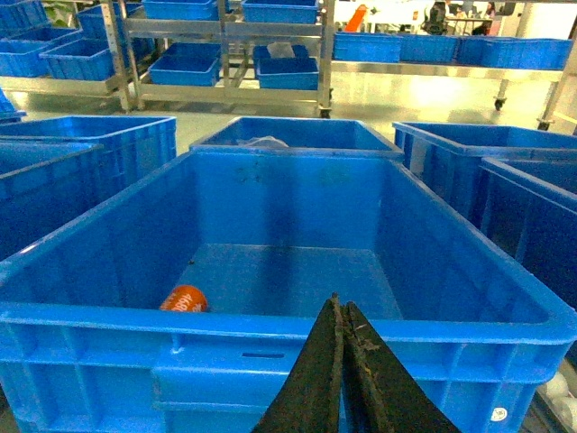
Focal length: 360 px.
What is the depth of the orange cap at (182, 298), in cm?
40.6
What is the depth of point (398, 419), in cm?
6.4
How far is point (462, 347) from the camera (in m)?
0.168
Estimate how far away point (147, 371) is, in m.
0.186
